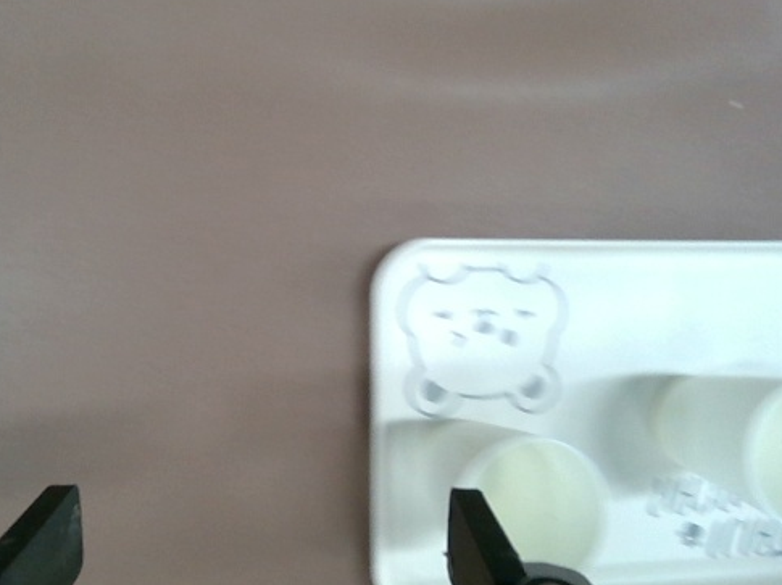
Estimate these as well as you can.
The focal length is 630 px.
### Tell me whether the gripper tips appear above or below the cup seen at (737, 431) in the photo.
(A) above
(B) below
B

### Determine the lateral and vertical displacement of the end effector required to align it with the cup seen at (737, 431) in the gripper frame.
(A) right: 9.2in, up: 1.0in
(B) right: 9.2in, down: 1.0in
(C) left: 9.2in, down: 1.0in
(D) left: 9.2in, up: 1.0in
B

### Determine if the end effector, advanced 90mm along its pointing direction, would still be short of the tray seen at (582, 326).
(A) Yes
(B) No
A

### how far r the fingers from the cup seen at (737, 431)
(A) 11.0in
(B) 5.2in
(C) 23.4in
A

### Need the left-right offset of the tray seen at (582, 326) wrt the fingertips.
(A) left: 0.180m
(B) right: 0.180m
B

